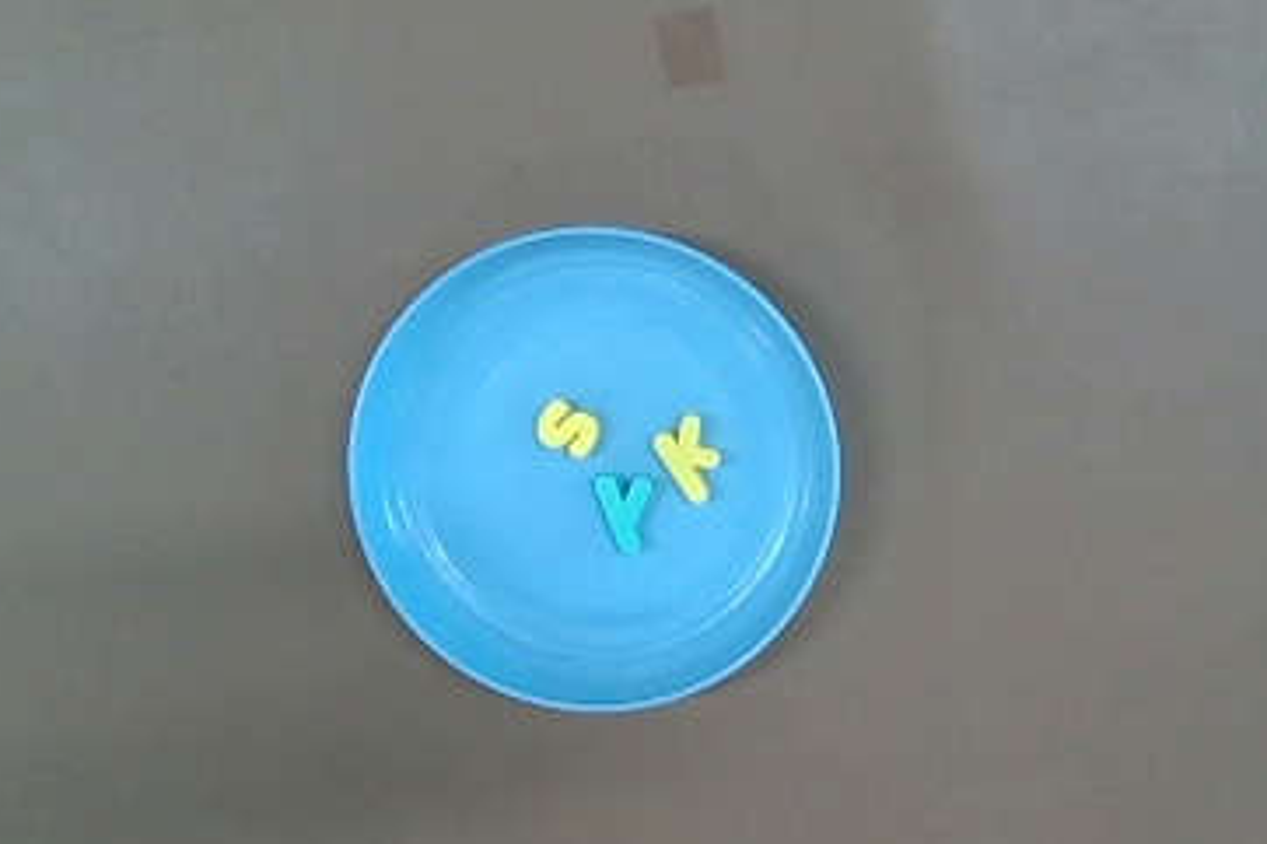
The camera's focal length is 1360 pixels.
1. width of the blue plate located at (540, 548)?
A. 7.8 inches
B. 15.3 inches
A. 7.8 inches
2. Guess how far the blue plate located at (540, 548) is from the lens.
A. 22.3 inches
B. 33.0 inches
A. 22.3 inches
